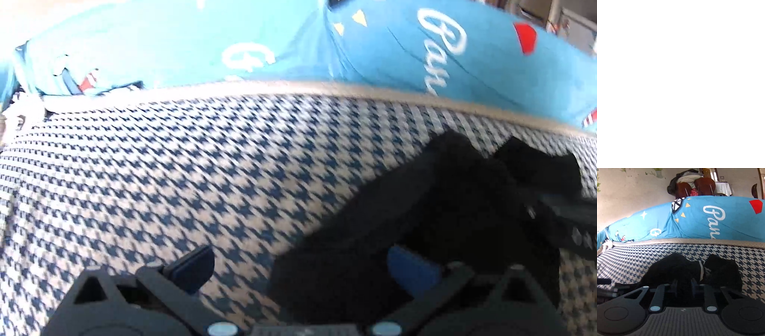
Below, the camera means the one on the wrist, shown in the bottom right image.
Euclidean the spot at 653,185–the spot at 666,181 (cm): 33.5
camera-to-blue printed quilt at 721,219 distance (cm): 31.4
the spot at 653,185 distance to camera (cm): 127.2
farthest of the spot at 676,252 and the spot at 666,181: spot at 666,181
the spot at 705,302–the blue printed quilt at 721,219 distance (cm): 32.4
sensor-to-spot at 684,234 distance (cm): 39.7
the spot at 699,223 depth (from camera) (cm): 35.7
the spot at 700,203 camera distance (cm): 33.2
